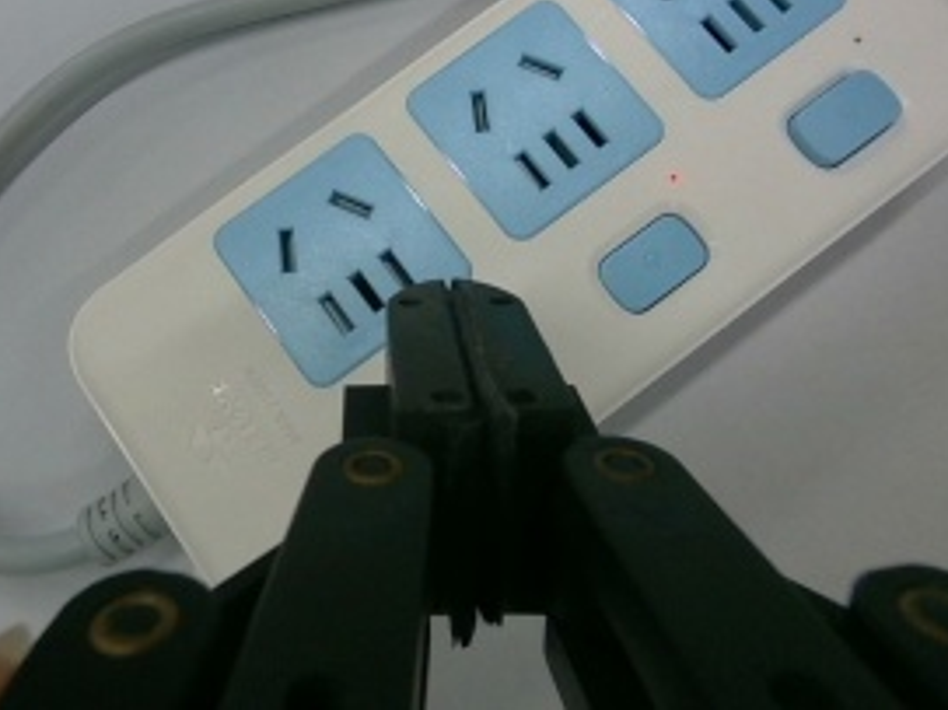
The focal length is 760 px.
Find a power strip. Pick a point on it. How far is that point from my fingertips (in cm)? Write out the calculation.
Where the fingertips would meet: at (453, 341), depth: about 11.4 cm
Power strip: at (767, 222), depth: about 13.0 cm
Forward = object depth - fingertip depth = 13.0 - 11.4 = 1.6 cm
Right of the fingertips: about 5.5 cm
Down from the fingertips: about -1.9 cm
Distance = sqrt(forward^2 + right^2 + down^2) = sqrt(1.6^2 + 5.5^2 + (-1.9)^2) = 6.0 cm
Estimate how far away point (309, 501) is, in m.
0.066
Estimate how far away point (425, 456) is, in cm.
7.2
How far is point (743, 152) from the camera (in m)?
0.132
